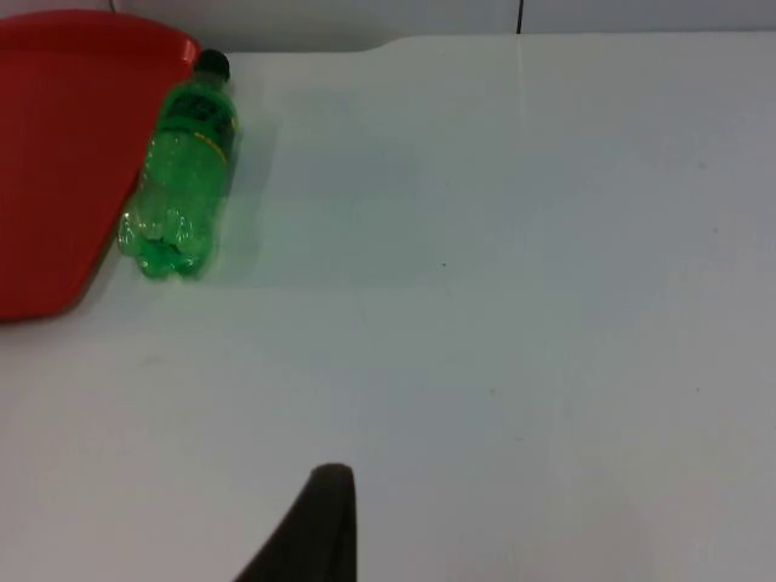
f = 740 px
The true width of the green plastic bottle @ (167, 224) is 6.3 cm.
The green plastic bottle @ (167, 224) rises 6.1 cm from the tabletop.
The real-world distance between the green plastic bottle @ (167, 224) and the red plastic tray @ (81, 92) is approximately 26.7 cm.
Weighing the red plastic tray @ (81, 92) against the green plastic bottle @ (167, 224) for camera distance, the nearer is the green plastic bottle.
